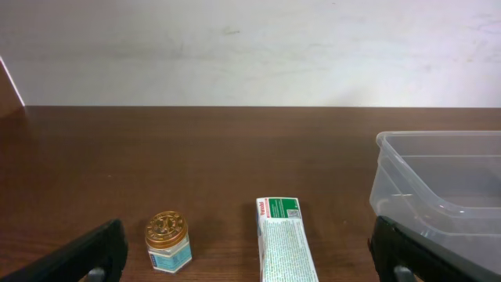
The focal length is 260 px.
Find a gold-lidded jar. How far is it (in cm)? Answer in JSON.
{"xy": [168, 242], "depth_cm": 23.5}
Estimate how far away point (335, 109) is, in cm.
61.3
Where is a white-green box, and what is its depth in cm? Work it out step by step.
Location: (283, 243)
Endpoints: (258, 241), (306, 238)
Size in the image = sqrt((306 - 258)^2 + (241 - 238)^2) = 48 px
True size ≈ 4.8 cm
Distance = focal length * true size / size in the image = 260 * 4.8 / 48 = 26.0 cm
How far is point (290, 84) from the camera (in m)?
0.60
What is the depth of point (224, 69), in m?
0.58
